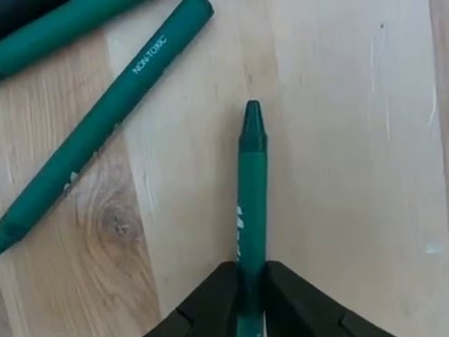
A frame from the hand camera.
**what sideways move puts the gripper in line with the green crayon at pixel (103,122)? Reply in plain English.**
About 3.8 centimeters to the left.

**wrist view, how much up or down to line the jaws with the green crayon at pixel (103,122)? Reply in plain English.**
Target offset 4.5 centimeters up.

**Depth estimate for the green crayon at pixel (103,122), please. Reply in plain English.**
Roughly 9.4 centimeters.

